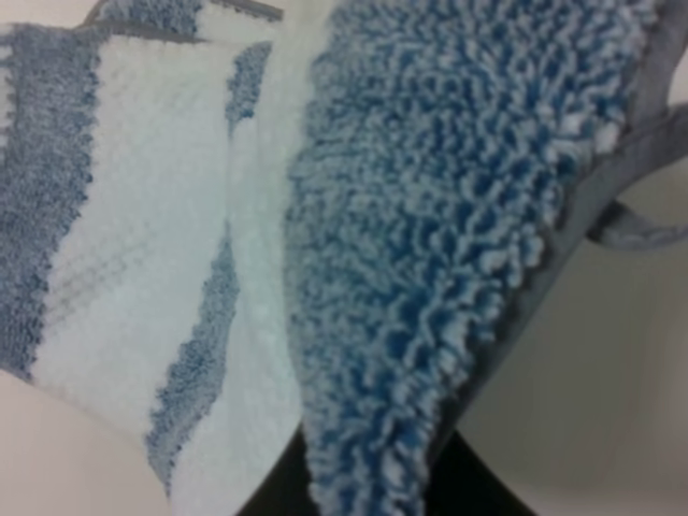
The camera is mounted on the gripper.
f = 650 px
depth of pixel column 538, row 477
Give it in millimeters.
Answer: 325
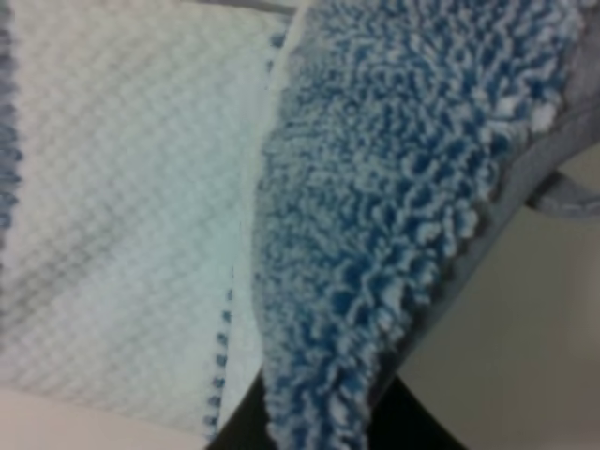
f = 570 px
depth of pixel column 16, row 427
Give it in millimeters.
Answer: 261
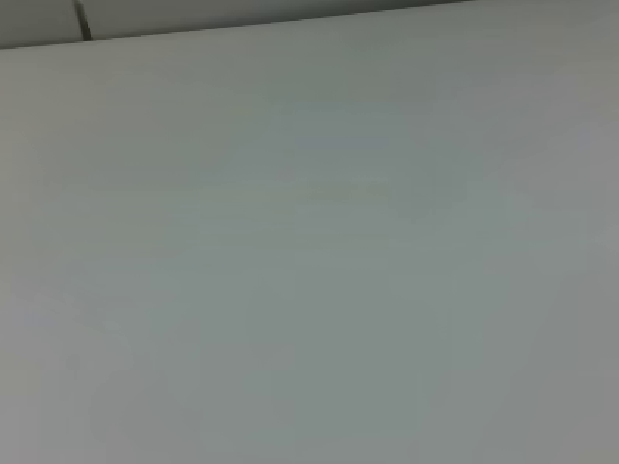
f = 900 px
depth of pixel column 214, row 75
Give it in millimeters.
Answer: 635
